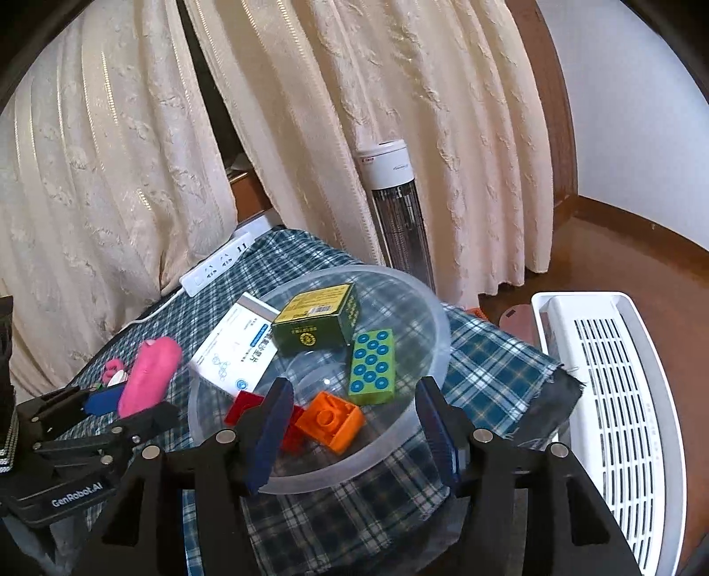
- Would the white power strip at column 215, row 265 be left of centre in a horizontally flipped copy of this image?
(a) no
(b) yes
- (a)
- If a radar at the camera scanned the scene, which of the white power strip at column 215, row 265 or the small green brick at column 372, row 372 would give the shorter echo delay?
(a) the white power strip
(b) the small green brick
- (b)
- Would the white power strip at column 215, row 265 get closer to the centre if the camera's view shifted left?
(a) yes
(b) no
- (a)
- Would an on-camera flash light the small green brick at column 372, row 372 more strongly than the white power strip at column 215, row 265?
(a) yes
(b) no
- (a)
